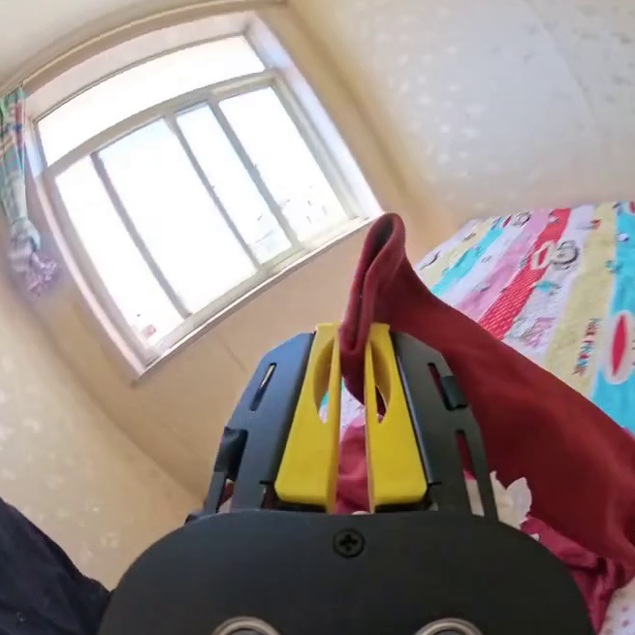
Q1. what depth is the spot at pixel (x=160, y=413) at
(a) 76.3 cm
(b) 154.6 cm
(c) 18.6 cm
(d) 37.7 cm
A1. (b)

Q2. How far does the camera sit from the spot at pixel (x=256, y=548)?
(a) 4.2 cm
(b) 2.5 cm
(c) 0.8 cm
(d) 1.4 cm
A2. (a)

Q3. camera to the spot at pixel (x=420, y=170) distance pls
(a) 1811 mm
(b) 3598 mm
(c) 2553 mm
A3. (a)

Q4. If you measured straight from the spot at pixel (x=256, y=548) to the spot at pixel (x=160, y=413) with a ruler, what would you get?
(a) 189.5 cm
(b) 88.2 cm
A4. (a)

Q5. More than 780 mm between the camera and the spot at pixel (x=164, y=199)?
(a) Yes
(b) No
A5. (a)

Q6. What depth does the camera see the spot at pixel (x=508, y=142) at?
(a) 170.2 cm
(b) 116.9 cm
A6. (b)

